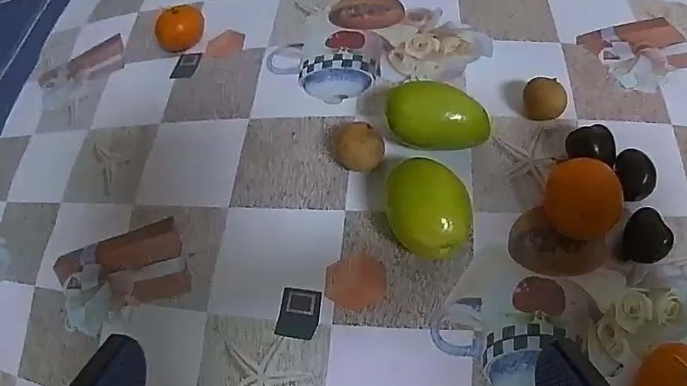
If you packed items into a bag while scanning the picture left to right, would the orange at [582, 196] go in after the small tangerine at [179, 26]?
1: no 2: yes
2
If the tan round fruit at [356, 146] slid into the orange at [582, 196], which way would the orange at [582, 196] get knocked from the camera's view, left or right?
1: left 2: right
2
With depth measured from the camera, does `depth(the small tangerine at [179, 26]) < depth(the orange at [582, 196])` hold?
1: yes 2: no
2
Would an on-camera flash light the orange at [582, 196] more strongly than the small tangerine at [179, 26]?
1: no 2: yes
2
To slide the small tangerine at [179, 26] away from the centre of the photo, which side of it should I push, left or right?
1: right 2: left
1
